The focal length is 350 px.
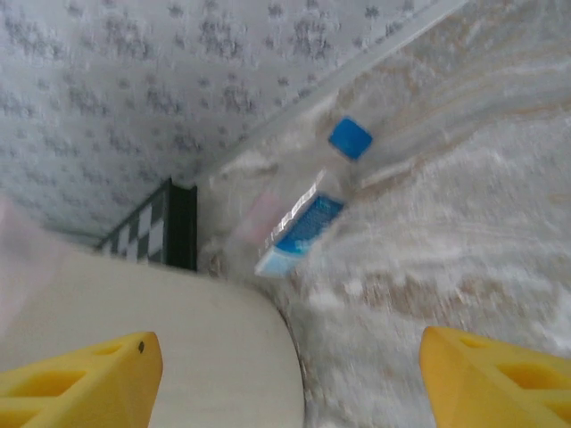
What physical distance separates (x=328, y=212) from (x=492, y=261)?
118mm

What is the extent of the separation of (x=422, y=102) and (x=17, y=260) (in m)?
0.276

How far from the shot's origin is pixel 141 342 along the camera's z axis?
0.083 metres

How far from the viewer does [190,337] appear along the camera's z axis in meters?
0.233

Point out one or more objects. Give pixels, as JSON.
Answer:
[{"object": "clear bottle", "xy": [299, 218]}]

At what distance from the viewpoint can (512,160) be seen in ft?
0.694

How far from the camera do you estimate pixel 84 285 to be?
0.691ft

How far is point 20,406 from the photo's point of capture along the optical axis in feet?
0.191

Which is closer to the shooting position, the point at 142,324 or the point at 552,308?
the point at 552,308

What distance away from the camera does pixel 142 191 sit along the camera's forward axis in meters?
0.607

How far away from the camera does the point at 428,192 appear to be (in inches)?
9.72

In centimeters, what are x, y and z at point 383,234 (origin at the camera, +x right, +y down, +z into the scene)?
(7.4, 1.6, 26.6)

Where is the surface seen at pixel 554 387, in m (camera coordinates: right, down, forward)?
(0.051, 0.033, 0.066)

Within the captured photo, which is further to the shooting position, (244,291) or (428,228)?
(244,291)

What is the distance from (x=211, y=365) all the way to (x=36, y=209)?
0.611 metres

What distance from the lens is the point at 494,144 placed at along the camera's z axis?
8.72 inches

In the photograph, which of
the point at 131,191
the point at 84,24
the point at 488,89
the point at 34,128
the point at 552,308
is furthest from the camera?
the point at 131,191

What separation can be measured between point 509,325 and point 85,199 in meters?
0.660
